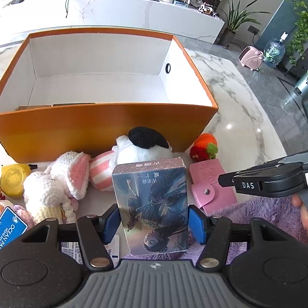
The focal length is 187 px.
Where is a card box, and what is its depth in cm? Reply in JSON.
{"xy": [151, 206], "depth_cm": 12.5}
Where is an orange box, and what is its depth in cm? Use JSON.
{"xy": [95, 128], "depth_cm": 18.6}
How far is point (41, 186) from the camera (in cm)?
15.0
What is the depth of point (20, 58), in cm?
17.6
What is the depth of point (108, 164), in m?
0.195
